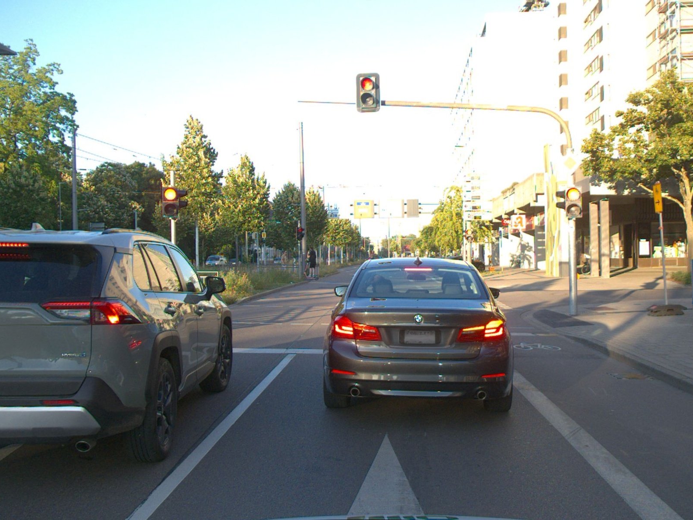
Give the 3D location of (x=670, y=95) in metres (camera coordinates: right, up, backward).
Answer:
(15.09, 7.29, -32.14)

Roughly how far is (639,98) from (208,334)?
31594 mm

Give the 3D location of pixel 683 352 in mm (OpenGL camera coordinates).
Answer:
(4875, -1272, -10002)

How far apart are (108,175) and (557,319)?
69686 mm

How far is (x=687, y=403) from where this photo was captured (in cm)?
727

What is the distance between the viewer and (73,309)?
14.3 ft

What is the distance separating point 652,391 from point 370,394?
150 inches

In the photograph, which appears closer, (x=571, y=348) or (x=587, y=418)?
(x=587, y=418)

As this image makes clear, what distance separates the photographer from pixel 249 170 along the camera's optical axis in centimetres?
3696

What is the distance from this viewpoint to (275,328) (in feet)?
47.6

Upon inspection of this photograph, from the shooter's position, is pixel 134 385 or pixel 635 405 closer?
pixel 134 385

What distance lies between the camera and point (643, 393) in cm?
783

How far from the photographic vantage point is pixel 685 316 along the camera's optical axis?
15.3 meters

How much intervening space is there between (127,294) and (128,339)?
1.02 ft

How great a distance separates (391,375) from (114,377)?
2424mm

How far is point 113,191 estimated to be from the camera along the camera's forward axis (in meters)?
78.4

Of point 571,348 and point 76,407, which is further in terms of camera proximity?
point 571,348

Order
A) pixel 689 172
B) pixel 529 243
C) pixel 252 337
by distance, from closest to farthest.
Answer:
pixel 252 337 < pixel 689 172 < pixel 529 243

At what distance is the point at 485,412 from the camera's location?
6615mm

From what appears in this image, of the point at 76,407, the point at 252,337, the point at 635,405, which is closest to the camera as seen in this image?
the point at 76,407

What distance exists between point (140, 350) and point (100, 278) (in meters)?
0.53

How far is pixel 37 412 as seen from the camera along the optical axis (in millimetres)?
4235

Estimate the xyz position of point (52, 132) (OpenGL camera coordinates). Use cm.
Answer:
(-2871, 1188, -6902)
